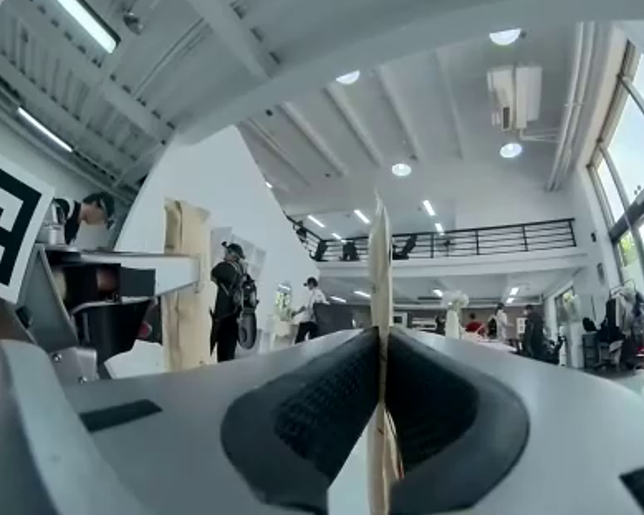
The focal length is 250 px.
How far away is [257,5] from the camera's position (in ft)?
3.964

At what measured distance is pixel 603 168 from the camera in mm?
2772

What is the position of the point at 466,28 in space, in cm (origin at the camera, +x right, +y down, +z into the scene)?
(71.9, -123.0, 84.5)

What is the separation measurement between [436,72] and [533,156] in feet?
11.793

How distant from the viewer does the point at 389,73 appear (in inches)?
165.62

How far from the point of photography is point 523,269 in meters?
4.428

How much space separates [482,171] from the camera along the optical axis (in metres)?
5.467

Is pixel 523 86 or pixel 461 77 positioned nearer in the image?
pixel 523 86

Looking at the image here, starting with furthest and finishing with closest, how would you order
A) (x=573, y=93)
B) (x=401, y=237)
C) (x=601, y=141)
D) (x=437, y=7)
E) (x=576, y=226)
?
(x=401, y=237), (x=576, y=226), (x=601, y=141), (x=573, y=93), (x=437, y=7)

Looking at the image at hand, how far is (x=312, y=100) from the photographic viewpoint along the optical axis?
218.10 inches

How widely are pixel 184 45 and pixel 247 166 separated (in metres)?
2.615

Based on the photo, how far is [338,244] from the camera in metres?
8.434

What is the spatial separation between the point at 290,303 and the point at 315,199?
15.045 ft

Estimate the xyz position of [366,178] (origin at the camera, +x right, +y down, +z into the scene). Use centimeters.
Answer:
(136.0, -250.2, 754.3)

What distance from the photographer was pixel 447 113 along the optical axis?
4.648 metres

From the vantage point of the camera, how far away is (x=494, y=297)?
6.281m

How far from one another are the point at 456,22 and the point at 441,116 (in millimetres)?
4928

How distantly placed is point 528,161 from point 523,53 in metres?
3.108

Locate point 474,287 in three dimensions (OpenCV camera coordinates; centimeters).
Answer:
(408.4, 96.0, 606.8)

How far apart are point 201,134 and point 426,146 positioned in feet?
18.406

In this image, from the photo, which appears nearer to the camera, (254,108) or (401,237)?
(254,108)

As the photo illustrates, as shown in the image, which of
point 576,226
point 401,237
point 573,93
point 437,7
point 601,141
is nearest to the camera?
point 437,7
